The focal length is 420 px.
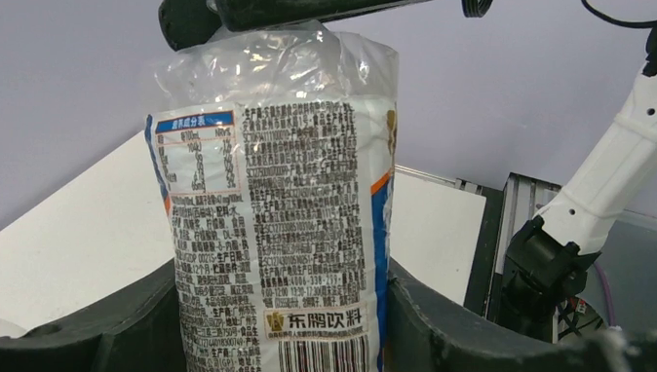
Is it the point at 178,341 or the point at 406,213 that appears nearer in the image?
the point at 178,341

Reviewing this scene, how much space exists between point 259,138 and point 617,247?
778mm

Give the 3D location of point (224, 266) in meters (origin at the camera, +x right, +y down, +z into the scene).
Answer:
(-0.022, 0.017, 0.089)

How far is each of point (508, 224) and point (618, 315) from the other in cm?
19.8

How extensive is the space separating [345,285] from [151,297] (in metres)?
0.043

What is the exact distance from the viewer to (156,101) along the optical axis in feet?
0.298

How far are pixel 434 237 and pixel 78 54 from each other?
2.197 feet

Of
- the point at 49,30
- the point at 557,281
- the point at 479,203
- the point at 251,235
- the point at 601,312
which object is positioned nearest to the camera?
the point at 251,235

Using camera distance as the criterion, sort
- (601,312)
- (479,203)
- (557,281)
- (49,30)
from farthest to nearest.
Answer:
(479,203) > (49,30) > (601,312) > (557,281)

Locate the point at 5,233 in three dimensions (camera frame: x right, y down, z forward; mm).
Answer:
(-516, 75, 635)

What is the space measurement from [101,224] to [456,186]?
0.638m

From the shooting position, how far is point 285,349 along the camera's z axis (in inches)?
3.57

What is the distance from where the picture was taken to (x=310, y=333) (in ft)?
0.296

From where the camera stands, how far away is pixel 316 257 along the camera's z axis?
0.089m

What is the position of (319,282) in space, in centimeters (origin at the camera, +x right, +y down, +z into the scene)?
(-0.2, 2.1, 8.9)

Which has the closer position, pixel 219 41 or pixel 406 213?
pixel 219 41

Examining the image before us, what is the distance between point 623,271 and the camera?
656 mm

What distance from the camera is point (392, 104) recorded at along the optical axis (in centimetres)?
9.5

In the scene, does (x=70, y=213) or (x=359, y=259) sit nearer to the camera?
(x=359, y=259)

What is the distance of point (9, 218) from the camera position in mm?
657

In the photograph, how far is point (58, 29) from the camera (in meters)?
0.653

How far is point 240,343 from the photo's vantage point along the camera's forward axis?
3.57 inches

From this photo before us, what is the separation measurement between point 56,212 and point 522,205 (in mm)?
805
